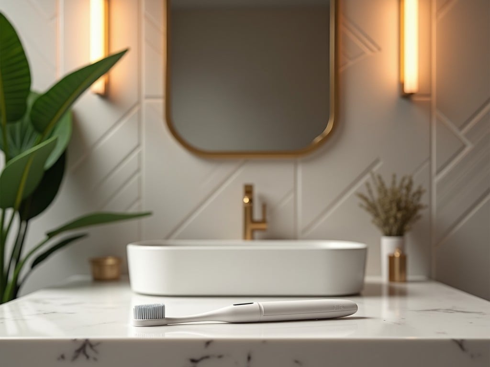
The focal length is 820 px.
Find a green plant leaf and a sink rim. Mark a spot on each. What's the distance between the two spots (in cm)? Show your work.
Green plant leaf: at (96, 221), depth: about 155.8 cm
Sink rim: at (249, 244), depth: about 160.7 cm
Difference in the image plane: about 29.5 cm
Depth difference = 160.7 - 155.8 = 4.9 cm
Straight-line distance = sqrt(difference in the image plane^2 + depth difference^2) = sqrt(29.5^2 + 4.9^2) = 29.9 cm
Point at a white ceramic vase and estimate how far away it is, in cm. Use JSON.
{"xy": [388, 251], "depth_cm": 159.7}
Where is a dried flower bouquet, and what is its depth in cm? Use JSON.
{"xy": [393, 204], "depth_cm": 158.5}
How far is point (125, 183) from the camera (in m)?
1.701
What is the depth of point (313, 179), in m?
1.685
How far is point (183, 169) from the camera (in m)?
1.694
